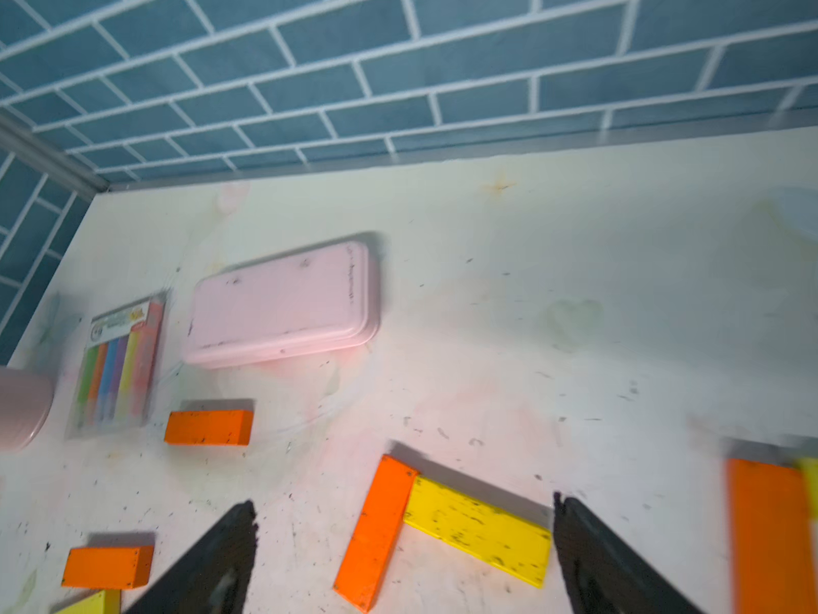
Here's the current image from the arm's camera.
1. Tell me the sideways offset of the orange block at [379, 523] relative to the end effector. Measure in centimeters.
1.3 cm left
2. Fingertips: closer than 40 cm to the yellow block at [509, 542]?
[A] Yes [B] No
A
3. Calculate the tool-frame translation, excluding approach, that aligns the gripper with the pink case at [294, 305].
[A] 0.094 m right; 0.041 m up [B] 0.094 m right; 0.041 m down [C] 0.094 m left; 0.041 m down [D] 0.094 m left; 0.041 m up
C
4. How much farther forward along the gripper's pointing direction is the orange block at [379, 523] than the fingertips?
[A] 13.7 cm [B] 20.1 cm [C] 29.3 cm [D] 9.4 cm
D
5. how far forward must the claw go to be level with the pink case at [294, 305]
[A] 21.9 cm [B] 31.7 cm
A
